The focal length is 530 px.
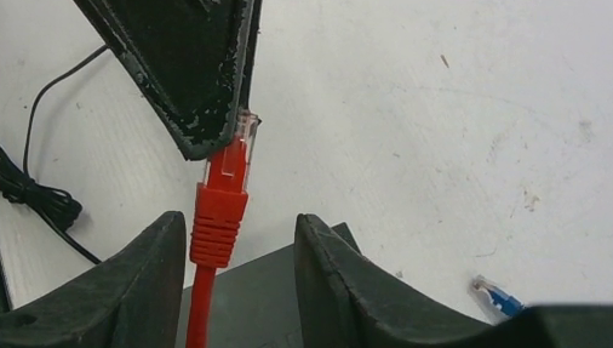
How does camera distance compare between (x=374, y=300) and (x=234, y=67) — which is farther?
(x=234, y=67)

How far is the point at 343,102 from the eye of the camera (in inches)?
15.25

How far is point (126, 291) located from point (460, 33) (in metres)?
0.42

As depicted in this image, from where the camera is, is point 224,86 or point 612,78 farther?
point 612,78

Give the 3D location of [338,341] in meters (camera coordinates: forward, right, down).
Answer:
(0.084, 0.005, 0.026)

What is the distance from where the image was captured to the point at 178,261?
0.428ft

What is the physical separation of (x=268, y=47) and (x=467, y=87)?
16.2 centimetres

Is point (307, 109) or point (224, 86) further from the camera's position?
point (307, 109)

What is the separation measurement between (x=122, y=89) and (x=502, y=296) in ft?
0.91

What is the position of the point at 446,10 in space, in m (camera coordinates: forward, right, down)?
(0.459, 0.118, -0.140)

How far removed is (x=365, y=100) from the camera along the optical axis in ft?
1.29

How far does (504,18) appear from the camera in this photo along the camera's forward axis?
0.48 meters

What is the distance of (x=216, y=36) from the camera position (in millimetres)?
123

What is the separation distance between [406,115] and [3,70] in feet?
0.92

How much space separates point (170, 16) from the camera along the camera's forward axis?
120 mm

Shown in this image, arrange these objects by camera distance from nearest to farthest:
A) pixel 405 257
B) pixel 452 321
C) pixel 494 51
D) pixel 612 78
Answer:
pixel 452 321
pixel 405 257
pixel 494 51
pixel 612 78

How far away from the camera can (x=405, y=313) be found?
0.08 m

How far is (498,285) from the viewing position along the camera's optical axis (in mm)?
364

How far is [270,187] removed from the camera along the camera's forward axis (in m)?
0.34

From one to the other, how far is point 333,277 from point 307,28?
1.094 ft

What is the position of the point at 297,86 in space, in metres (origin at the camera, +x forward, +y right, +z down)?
(0.380, -0.007, -0.063)

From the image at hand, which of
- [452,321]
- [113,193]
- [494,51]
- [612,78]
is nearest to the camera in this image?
[452,321]

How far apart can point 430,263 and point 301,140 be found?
11.8 centimetres
